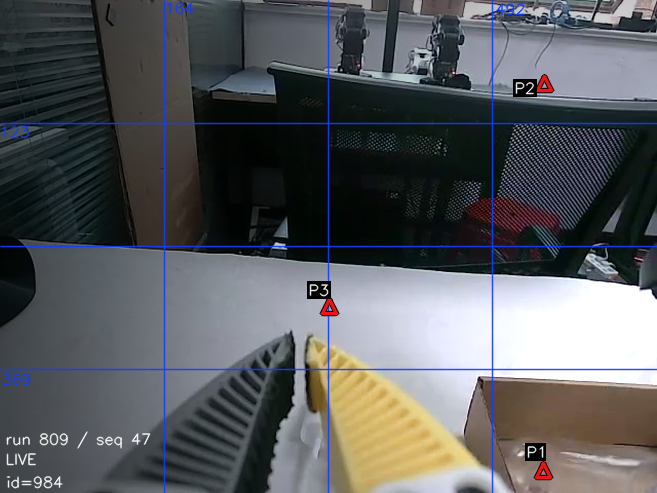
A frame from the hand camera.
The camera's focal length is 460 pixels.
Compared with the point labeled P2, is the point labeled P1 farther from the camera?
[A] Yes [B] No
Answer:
[B]
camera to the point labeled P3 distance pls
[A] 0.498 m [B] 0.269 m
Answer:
[A]
